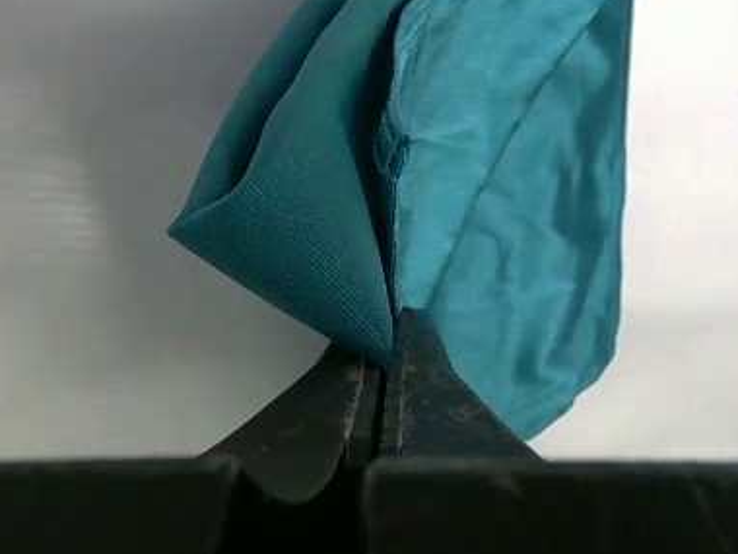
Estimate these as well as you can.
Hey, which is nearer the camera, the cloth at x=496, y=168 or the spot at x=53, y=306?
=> Out of the cloth at x=496, y=168 and the spot at x=53, y=306, closest to the camera is the spot at x=53, y=306.
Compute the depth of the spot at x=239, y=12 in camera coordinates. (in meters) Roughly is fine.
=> The camera is separated from the spot at x=239, y=12 by 0.20 meters.
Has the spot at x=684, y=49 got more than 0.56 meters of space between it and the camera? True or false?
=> False
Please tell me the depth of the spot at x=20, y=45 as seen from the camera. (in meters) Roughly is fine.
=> The camera's distance to the spot at x=20, y=45 comes out to 0.18 meters.
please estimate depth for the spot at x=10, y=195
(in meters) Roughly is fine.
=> The estimated depth of the spot at x=10, y=195 from the camera is 0.19 meters.
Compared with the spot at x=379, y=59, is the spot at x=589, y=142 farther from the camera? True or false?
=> True
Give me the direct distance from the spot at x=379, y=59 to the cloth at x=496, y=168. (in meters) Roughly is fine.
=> The spot at x=379, y=59 and the cloth at x=496, y=168 are 0.08 meters apart.
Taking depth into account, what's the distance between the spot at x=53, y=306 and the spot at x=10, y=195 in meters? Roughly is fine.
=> The actual distance between the spot at x=53, y=306 and the spot at x=10, y=195 is close to 0.03 meters.
